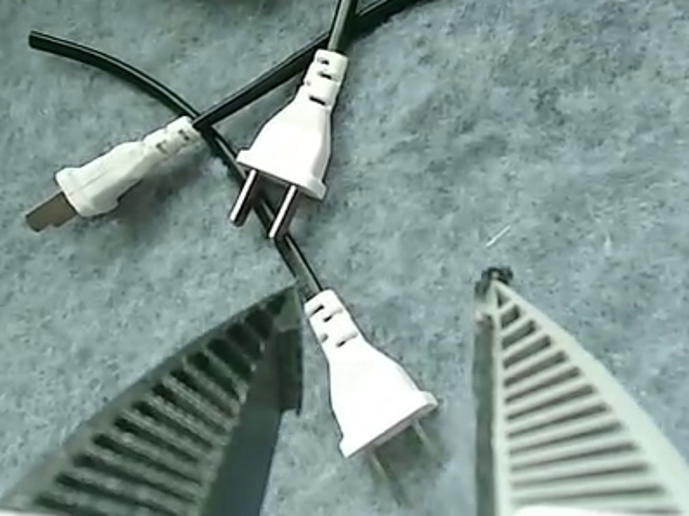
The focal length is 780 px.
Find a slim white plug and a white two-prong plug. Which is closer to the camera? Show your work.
Slim white plug: pixel (288, 153), depth ≈ 20.2 cm
White two-prong plug: pixel (376, 400), depth ≈ 17.9 cm
Compare the depths: 17.9 < 20.2
Closer: white two-prong plug
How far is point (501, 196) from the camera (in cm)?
19.3
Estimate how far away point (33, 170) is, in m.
0.24
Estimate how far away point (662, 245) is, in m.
0.18
